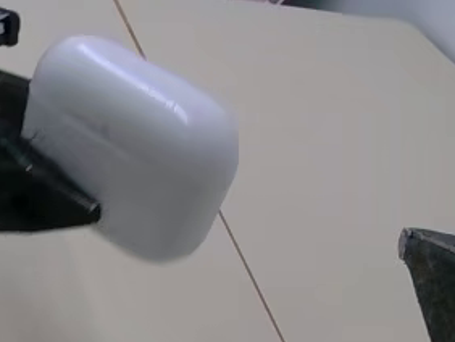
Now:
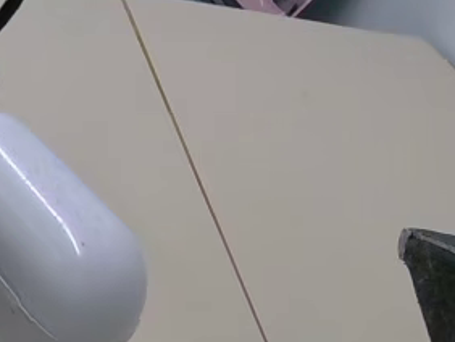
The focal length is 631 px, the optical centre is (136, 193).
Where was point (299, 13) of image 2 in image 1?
[284, 1]
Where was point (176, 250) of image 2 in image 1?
hidden
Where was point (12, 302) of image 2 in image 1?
moved
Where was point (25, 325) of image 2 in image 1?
moved
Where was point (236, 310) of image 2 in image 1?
[242, 289]
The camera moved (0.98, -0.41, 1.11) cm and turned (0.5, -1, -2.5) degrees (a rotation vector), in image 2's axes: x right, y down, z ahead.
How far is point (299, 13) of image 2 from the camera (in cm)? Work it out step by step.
Match in image 1: (284, 1)
Lens distortion: small
Corrected for the turn = (284, 1) rotated by (-0.5, 1, 2.5) degrees = (303, 13)
Parallax in x = 303 − 299 = 4 px, too small to triangulate
Estimated depth ≈ 93.8 cm
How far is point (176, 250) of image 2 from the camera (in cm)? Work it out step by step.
Match in image 1: hidden, so can't triangulate
Estimated depth ≈ 38.0 cm
